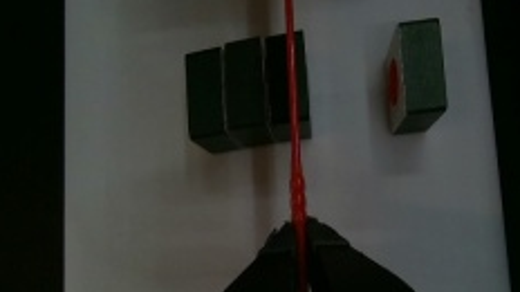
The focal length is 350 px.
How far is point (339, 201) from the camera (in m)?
0.193
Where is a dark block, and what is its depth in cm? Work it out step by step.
Location: (207, 129)
Edge pixels: (189, 104), (222, 99)
Size in the image = √((222 - 189)² + (104 - 99)²) = 33 px
Actual size ≈ 1.7 cm
Distance = focal length × actual size / size in the image = 350 × 1.7 / 33 = 18.0 cm
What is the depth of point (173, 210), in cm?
20.3
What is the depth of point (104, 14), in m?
0.218
